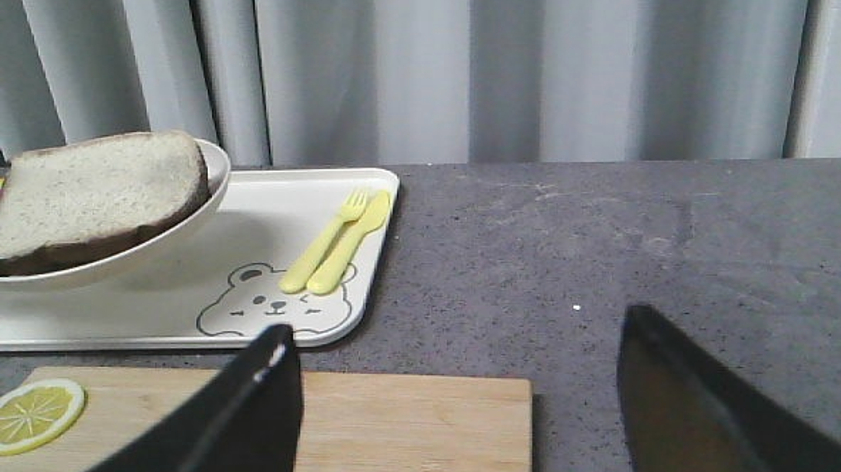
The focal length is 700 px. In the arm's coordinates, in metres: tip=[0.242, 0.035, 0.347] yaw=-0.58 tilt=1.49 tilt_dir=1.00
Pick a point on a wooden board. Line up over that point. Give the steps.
Wooden board: pixel (400, 449)
Going straight down, the gripper lands: below the image
Offset right in the image ≈ -0.053 m
Offset up in the image ≈ 0.190 m
Image right, in the arm's axes = (cos(yaw), sin(yaw)) = (cos(-0.58), sin(-0.58)) = (0.836, -0.548)
Image up, in the arm's axes = (-sin(yaw), cos(yaw)) = (0.548, 0.836)
Move = offset right × image right + offset up × image up = -0.053 × (0.836, -0.548) + 0.190 × (0.548, 0.836) = (0.060, 0.188) m
New position = tip + move = (0.242, 0.035) + (0.060, 0.188) = (0.302, 0.223) m
Length of the move = √(0.060² + 0.188²) = 0.197 m
Already lined up (within 0.02 m)? 0.197 ≥ 0.02, so no
